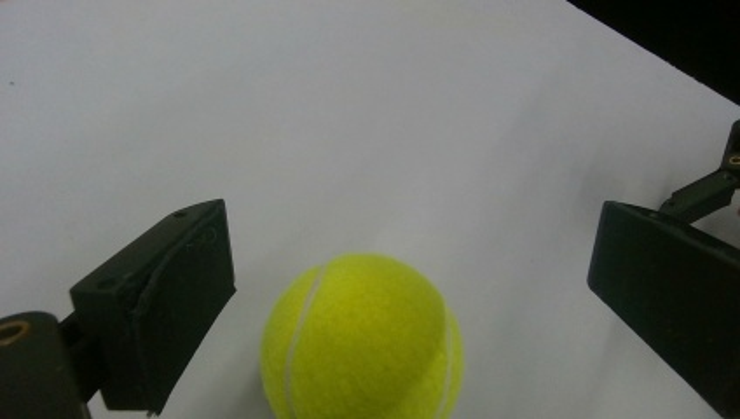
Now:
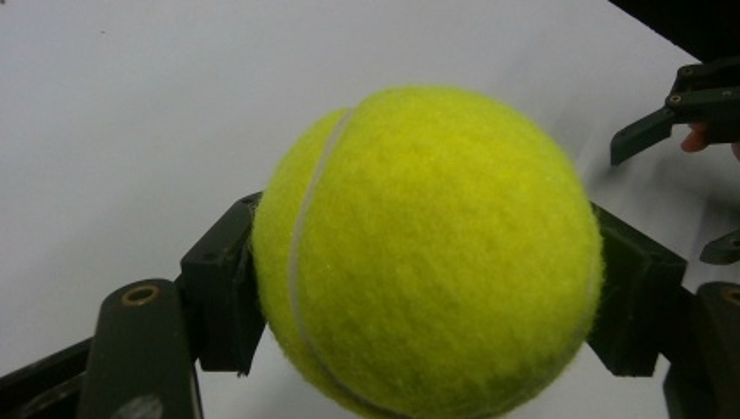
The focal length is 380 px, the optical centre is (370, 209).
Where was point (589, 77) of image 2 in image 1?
[614, 123]
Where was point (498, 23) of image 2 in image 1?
[506, 62]
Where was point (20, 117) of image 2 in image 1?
out of view
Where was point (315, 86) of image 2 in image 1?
[289, 144]
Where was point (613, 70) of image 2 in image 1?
[640, 114]
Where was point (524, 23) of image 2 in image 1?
[536, 62]
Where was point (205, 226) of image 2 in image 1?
hidden
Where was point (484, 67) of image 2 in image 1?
[494, 114]
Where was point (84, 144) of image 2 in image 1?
out of view
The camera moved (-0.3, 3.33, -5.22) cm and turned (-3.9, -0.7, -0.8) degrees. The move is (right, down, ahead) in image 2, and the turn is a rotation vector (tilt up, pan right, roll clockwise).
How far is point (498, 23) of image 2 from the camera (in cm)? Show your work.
Same point in image 1: (506, 62)
Lens distortion: small
With the camera's turn undone = (506, 62) rotated by (3.9, 0.7, 0.8) degrees = (518, 33)
Disparity in x = 518 - 498 = 20 px
Pixels from centre = 518 - 370 = 148 px
Depth = (focal length * move right - pixels from centre * move ahead) / disparity = (380 * (-0.3) - 148 * (-5.22)) / 20 = (-114 - (-772.56)) / 20 = 658.56 / 20 = 32.9 cm
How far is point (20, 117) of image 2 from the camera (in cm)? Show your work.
Same point in image 1: out of view, so can't triangulate
Estimated depth: about 20.1 cm
